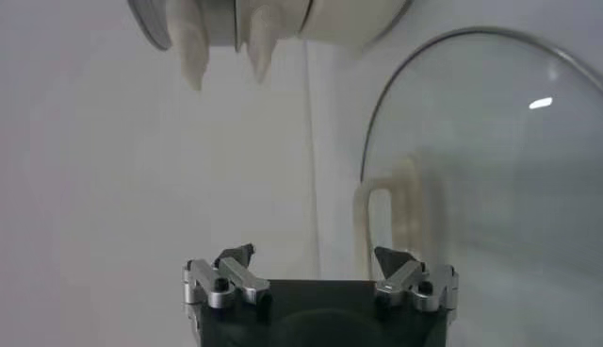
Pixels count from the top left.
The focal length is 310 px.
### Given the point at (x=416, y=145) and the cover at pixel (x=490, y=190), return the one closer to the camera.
The cover at pixel (x=490, y=190).

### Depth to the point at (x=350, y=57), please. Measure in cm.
39.1 centimeters.

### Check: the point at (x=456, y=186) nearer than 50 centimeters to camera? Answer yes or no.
Yes.

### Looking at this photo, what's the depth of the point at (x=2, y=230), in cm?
53.0 centimeters.

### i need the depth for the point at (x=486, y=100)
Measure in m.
0.195 meters.

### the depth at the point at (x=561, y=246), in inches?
6.3 inches.

